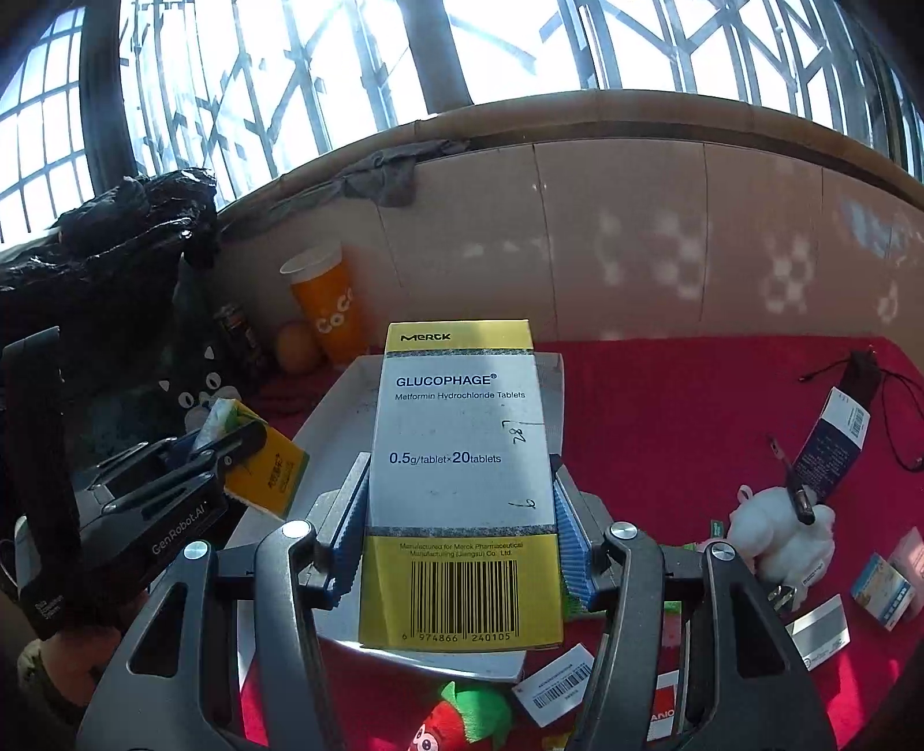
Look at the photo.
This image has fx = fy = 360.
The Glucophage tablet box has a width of 2.1 in.
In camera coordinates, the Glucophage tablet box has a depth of 4.0 in.
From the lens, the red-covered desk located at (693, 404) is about 12.2 in away.
